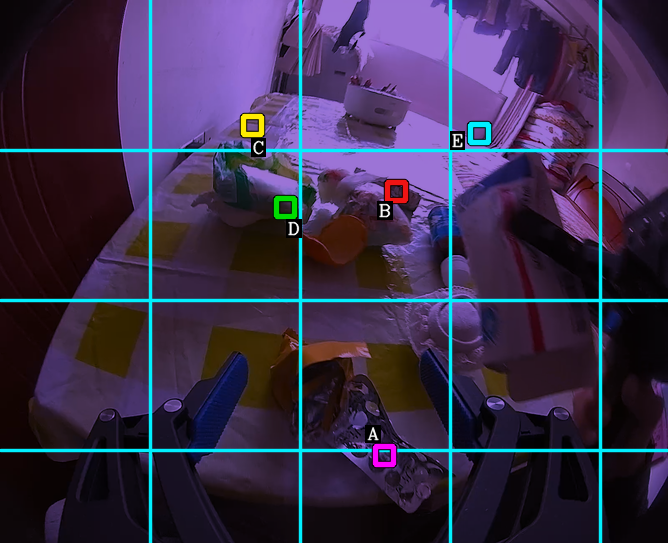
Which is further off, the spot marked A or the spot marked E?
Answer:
the spot marked E
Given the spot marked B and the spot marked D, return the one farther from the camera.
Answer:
the spot marked B
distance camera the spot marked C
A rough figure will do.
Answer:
47 centimeters
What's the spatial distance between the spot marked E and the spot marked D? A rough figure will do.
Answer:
325 centimeters
